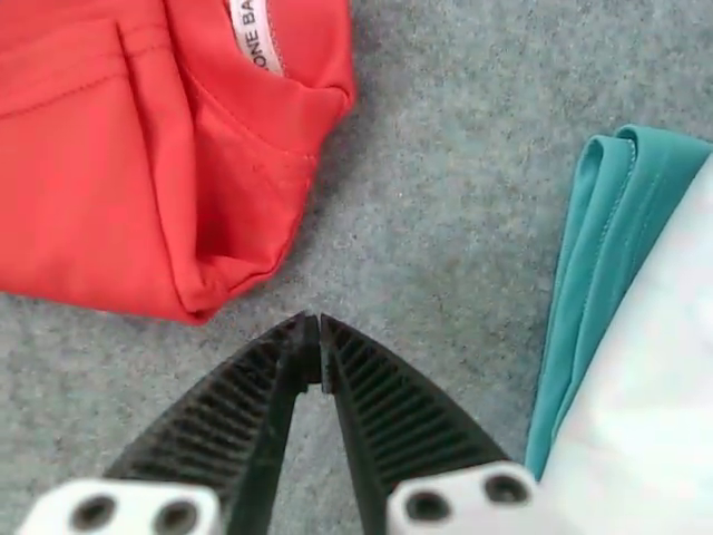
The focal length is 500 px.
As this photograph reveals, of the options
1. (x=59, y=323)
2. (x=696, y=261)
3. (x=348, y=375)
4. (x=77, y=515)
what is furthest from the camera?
(x=59, y=323)

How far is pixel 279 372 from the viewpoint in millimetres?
108

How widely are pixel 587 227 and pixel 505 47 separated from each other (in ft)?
0.22

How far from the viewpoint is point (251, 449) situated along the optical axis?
0.09 m

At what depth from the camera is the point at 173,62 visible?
0.483 feet

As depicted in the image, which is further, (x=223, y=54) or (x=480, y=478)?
(x=223, y=54)

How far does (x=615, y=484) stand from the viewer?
0.15 metres

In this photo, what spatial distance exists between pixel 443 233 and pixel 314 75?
0.07 meters

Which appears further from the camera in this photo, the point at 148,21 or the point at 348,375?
the point at 148,21

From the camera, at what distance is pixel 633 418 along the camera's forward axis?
0.15 m

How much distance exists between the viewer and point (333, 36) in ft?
0.48

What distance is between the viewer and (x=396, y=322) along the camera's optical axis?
173mm

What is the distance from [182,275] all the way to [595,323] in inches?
5.27

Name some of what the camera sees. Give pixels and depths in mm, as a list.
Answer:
- teal shirt [602, 234]: 170 mm

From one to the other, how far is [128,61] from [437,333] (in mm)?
128

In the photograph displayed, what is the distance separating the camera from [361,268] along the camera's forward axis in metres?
0.17

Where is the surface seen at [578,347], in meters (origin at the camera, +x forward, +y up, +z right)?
(0.171, -0.029, 0.077)

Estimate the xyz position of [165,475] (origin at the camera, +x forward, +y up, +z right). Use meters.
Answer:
(0.081, -0.034, -0.029)
